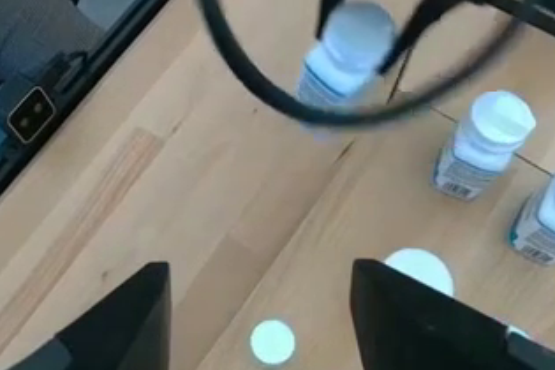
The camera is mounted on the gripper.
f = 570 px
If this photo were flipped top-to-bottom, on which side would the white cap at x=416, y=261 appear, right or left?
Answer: Right
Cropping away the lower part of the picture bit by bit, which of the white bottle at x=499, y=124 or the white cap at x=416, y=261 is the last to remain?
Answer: The white bottle
